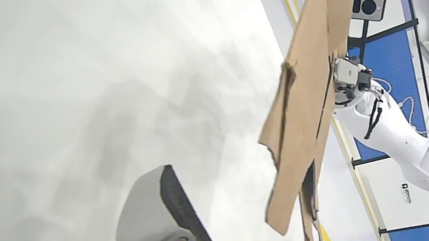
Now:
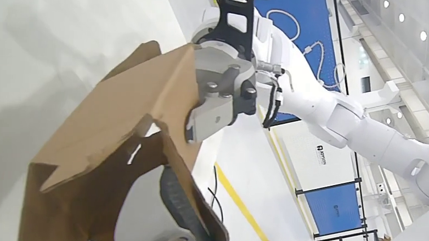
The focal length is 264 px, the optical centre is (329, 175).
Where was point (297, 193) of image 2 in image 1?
[380, 232]
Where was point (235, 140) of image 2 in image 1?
[324, 179]
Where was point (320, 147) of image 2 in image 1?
[404, 185]
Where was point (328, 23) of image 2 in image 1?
[411, 65]
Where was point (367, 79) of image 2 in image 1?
out of view
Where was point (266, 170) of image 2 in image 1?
[351, 207]
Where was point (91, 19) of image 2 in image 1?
[237, 85]
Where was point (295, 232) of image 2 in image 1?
out of view
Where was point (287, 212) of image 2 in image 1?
out of view
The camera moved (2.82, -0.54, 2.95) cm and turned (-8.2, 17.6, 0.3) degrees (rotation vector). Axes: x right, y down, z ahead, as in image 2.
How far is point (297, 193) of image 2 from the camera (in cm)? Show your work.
In image 1: (380, 232)
Lens distortion: small
Corrected for the turn = (380, 232) rotated by (8.2, -17.6, -0.3) degrees = (298, 193)
Parallax in x = 298 - 297 = 1 px, too small to triangulate
Depth ~ 411.4 cm
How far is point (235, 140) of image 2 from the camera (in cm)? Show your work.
In image 1: (324, 179)
Lens distortion: small
Corrected for the turn = (324, 179) rotated by (8.2, -17.6, -0.3) degrees = (239, 140)
Parallax in x = 239 - 235 = 4 px, too small to triangulate
Depth ~ 236.8 cm
